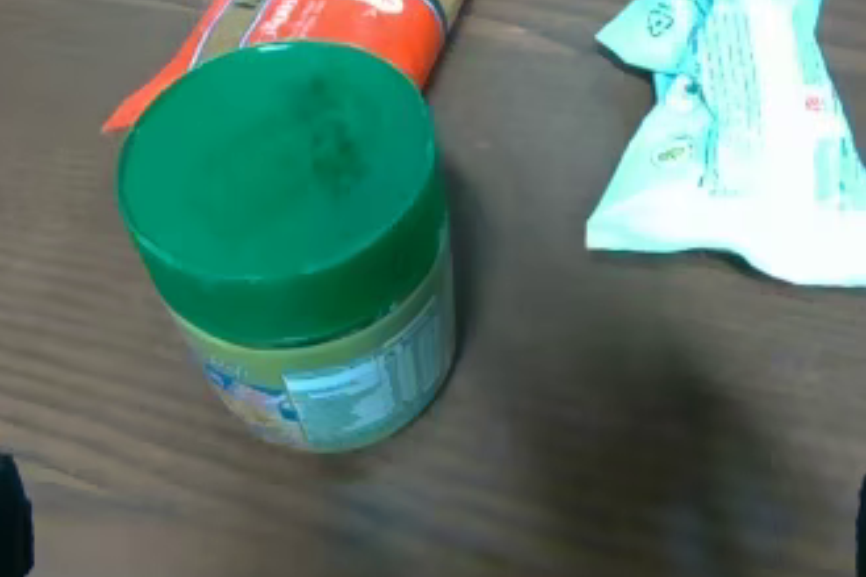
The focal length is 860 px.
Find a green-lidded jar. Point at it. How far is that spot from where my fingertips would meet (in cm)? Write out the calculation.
Where the fingertips would meet: pixel (431, 504), depth ≈ 9.5 cm
Green-lidded jar: pixel (280, 162), depth ≈ 17.1 cm
Forward = object depth - fingertip depth = 17.1 - 9.5 = 7.6 cm
Right of the fingertips ≈ -3.1 cm
Down from the fingertips ≈ -4.2 cm
Total distance = √(forward² + right² + down²) = √(7.6² + (-3.1)² + (-4.2)²) = 9.2 cm
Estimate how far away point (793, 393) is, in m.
0.221
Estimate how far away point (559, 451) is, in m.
0.215
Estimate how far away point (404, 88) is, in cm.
18.1
